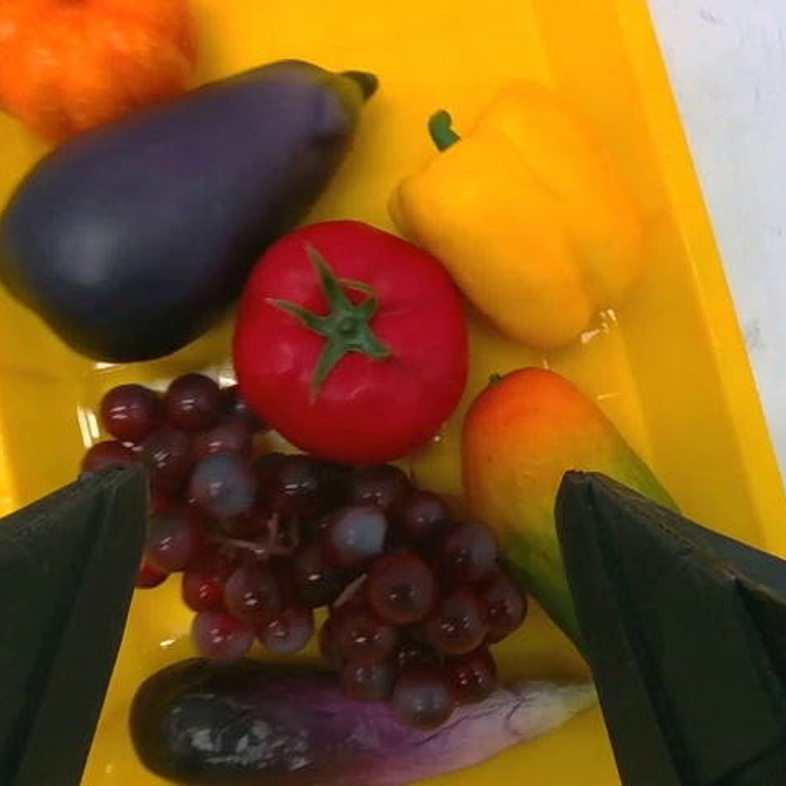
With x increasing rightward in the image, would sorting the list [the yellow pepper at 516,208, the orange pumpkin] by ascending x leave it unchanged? no
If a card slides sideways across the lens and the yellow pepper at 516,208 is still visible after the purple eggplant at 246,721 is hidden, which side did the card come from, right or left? left
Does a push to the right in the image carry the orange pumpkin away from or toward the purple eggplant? toward
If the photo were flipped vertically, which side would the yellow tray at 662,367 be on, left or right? right
